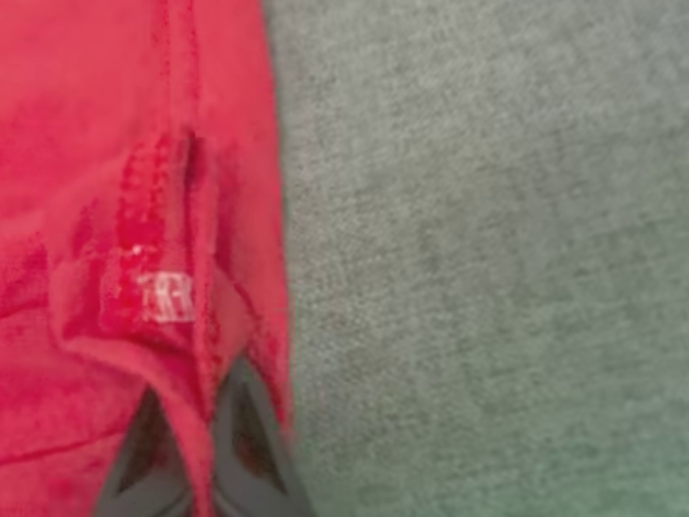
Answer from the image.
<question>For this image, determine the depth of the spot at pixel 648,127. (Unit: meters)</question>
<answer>0.108 meters</answer>
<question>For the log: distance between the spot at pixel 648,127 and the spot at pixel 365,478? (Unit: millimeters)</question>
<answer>59 millimeters</answer>
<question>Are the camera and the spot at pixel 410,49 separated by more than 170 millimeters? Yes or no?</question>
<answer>no</answer>
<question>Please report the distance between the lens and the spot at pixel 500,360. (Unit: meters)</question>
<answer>0.096 meters</answer>
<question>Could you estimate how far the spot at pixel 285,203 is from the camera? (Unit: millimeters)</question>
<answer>112 millimeters</answer>
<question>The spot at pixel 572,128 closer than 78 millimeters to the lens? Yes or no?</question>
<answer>no</answer>
